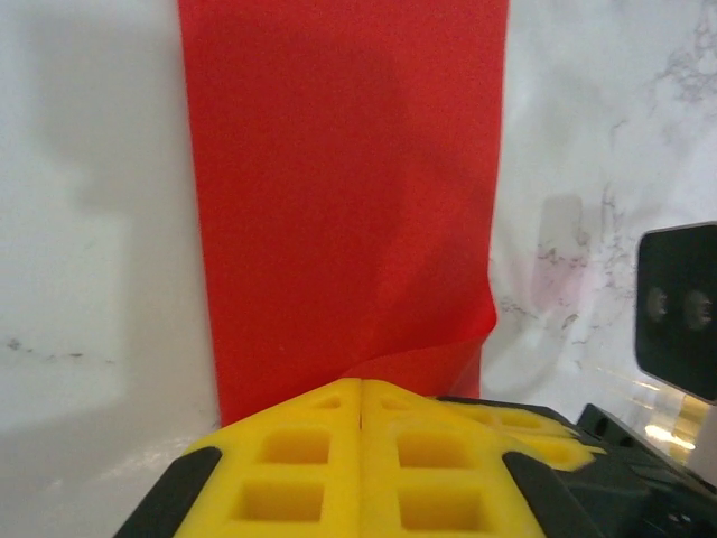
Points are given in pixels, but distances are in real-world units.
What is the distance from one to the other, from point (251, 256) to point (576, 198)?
0.482ft

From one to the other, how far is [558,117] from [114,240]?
0.499 ft

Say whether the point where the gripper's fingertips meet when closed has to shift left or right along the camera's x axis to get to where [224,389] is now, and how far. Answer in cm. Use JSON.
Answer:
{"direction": "left", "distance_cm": 3.0}

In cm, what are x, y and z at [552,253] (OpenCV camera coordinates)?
(8.0, -0.5, 17.9)

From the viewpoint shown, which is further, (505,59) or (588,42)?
(588,42)

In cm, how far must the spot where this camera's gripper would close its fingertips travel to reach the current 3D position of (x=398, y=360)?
3.4

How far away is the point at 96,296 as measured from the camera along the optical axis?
0.252 feet

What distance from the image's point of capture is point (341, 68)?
0.320 feet

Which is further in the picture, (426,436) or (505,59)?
(505,59)

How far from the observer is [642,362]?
0.413 ft

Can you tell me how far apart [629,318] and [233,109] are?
0.854ft

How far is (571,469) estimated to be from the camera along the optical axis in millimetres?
90

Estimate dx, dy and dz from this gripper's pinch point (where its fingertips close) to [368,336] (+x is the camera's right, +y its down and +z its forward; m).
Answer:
(0.002, -0.011, 0.024)

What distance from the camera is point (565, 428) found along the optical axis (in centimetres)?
11.5

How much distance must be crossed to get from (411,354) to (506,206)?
0.062 meters

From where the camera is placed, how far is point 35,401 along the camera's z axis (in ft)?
0.243

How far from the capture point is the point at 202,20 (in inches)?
3.06

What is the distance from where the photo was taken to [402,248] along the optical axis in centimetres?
12.1

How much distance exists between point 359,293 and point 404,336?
0.078 ft

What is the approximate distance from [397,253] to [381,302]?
1.4 centimetres

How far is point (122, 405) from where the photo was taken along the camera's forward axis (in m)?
0.083

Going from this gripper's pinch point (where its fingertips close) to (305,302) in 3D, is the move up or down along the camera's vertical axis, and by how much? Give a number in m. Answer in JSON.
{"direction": "up", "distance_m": 0.021}

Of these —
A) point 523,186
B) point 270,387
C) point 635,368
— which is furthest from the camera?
point 635,368

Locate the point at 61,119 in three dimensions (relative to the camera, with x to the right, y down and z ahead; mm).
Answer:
(-47, -23, 68)

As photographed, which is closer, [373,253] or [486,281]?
[373,253]

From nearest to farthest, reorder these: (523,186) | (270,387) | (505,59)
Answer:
(270,387) < (505,59) < (523,186)

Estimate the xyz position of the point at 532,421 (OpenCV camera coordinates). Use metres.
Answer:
(0.048, 0.042, 0.119)
